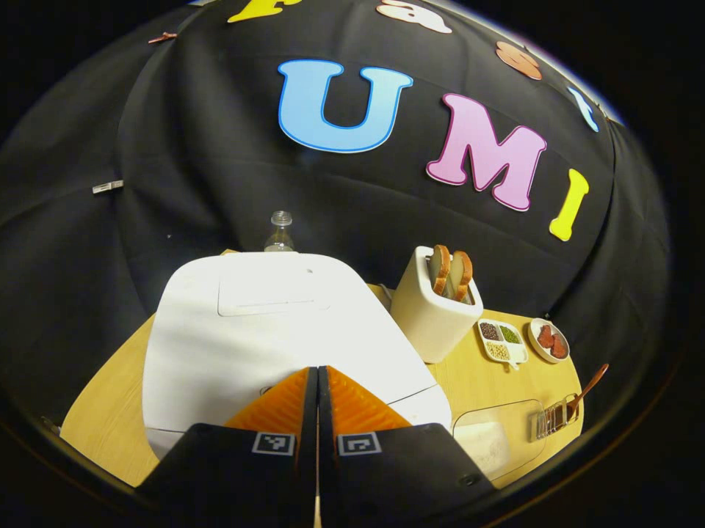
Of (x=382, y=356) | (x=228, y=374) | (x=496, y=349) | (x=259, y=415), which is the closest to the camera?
(x=259, y=415)

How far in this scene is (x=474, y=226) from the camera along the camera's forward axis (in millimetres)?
579

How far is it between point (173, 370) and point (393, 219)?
1.844 feet

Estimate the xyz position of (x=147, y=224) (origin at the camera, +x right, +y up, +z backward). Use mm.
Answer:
(-627, 148, -516)

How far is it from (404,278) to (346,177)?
0.296 meters

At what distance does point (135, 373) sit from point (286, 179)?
560mm

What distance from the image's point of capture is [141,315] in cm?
57.0

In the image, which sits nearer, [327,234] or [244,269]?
[244,269]

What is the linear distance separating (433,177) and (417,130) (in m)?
0.135

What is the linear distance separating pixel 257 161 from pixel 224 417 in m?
0.571

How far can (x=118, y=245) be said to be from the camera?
0.458m

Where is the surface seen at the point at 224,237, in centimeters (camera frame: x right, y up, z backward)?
(-36.0, 8.7, -59.0)

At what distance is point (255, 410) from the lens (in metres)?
0.081

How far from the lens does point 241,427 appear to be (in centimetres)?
6.6

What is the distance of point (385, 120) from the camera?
44.9cm

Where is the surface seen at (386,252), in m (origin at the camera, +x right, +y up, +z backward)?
(0.092, 0.034, -0.625)

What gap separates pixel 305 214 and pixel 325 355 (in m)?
0.466

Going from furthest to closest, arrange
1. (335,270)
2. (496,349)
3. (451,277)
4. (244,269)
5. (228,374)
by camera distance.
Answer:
(496,349)
(451,277)
(335,270)
(244,269)
(228,374)

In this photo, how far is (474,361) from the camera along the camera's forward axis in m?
0.430

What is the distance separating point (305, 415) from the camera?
0.267ft

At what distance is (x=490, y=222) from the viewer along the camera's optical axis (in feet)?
1.868

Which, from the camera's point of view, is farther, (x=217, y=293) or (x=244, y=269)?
(x=244, y=269)

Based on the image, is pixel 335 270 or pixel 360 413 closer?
pixel 360 413
